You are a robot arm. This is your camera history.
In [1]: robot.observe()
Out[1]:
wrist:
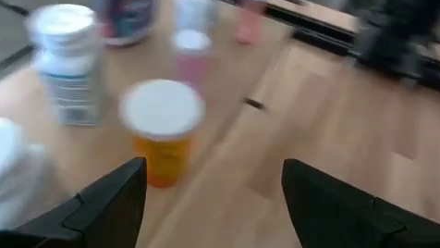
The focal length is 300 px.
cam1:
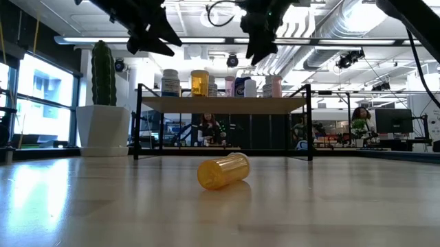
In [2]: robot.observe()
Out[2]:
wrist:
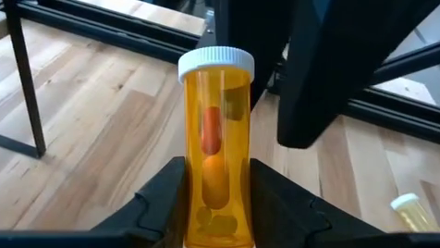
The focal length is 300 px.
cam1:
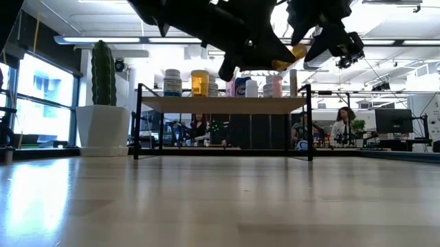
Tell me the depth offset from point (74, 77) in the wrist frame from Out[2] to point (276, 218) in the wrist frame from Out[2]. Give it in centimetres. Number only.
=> -31.0
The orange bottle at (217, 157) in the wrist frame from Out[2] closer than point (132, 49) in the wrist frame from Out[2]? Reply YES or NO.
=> YES
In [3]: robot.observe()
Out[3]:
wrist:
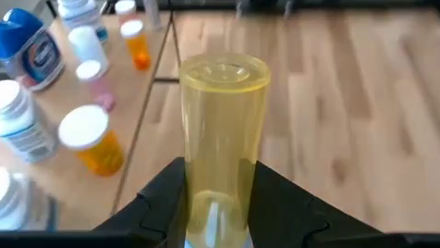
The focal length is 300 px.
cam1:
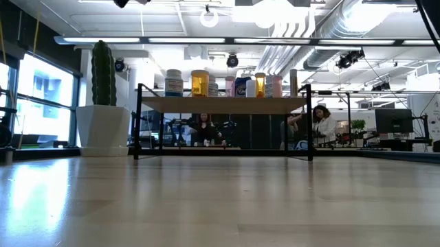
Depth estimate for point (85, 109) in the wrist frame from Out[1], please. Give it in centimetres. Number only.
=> 22.2
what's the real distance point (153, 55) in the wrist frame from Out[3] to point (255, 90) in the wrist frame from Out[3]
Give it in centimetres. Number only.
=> 36.1
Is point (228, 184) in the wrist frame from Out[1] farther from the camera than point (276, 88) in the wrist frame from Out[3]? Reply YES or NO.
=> NO
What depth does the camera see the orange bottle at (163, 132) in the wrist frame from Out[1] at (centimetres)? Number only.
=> 16.4
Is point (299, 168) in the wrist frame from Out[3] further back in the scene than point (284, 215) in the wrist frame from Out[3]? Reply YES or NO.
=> YES
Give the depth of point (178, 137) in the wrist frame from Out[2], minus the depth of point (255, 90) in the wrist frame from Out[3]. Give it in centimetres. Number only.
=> 27.7
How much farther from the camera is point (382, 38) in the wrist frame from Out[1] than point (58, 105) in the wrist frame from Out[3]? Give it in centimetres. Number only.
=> 22.7
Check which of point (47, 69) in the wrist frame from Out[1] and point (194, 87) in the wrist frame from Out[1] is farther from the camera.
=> point (194, 87) in the wrist frame from Out[1]
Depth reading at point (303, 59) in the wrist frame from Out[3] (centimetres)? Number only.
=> 61.1
